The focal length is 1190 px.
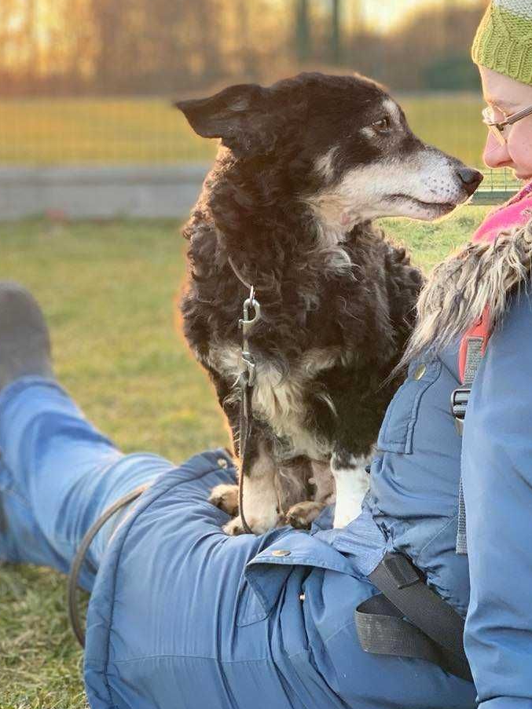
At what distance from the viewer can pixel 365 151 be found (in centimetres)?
268

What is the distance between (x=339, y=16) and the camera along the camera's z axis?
935cm

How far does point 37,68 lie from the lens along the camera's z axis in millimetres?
9941

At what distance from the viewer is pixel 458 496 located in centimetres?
145

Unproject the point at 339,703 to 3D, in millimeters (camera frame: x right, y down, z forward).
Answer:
(101, 481, 1663)

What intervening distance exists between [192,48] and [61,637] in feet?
26.1

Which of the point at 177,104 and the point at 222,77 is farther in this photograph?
the point at 222,77

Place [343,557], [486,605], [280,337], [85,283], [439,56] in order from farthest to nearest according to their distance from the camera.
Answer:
[439,56]
[85,283]
[280,337]
[343,557]
[486,605]

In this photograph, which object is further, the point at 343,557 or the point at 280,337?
the point at 280,337

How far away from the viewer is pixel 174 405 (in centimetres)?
464

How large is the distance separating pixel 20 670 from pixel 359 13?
7686 mm

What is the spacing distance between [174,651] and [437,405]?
589 millimetres

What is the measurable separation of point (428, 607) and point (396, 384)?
3.34 ft

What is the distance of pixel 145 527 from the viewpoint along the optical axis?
80.8 inches

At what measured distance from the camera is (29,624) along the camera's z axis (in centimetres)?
273

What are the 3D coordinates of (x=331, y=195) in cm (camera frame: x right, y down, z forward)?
(14, -35, 262)

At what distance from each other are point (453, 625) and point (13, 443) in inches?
66.2

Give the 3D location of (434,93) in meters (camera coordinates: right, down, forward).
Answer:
(1.25, -1.94, 8.70)

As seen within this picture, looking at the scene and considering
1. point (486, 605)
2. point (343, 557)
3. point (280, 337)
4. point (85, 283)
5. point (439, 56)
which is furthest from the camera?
point (439, 56)

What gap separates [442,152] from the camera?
111 inches

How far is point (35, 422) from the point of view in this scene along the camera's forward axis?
2977 millimetres

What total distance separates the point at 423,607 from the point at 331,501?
1175mm
